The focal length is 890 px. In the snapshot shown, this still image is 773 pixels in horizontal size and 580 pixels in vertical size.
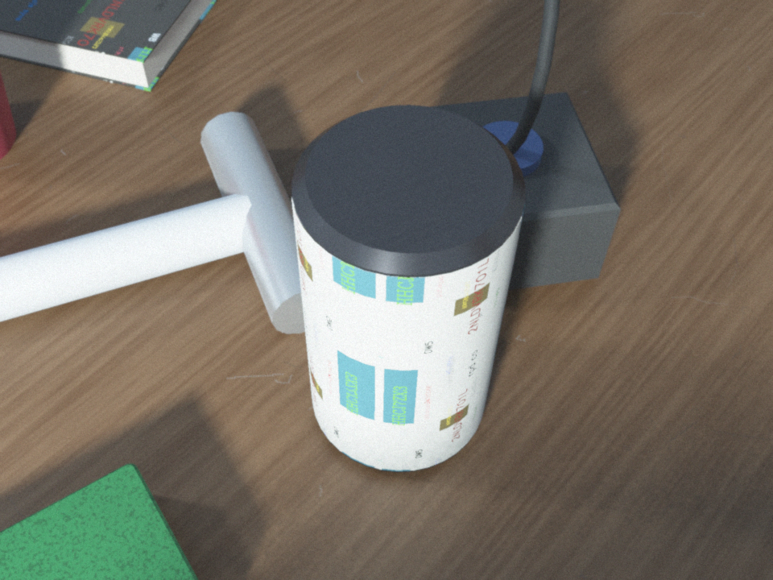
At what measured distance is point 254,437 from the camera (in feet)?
1.092

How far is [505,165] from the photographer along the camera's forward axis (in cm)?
25.0

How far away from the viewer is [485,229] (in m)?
0.235

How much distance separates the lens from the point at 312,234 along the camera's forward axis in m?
0.238

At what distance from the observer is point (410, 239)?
0.763 feet

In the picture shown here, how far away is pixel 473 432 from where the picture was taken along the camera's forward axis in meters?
0.327

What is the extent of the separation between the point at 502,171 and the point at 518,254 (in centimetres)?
11.2

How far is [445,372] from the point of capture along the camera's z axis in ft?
0.893

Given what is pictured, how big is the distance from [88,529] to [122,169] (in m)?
0.191

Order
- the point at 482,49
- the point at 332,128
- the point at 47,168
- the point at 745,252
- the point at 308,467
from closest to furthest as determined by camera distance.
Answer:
the point at 332,128 → the point at 308,467 → the point at 745,252 → the point at 47,168 → the point at 482,49

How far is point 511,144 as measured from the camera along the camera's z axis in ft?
1.118

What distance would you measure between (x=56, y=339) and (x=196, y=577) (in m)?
0.131

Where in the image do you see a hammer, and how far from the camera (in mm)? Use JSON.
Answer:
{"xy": [179, 238], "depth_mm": 362}

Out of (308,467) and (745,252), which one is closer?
(308,467)

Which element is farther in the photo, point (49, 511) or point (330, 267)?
point (49, 511)

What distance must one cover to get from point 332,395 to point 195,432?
0.223 ft

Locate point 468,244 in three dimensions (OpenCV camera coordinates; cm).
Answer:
(2.1, -1.2, 23.2)

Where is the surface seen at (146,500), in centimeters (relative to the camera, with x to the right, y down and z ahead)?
(-7.9, 6.9, 29.1)
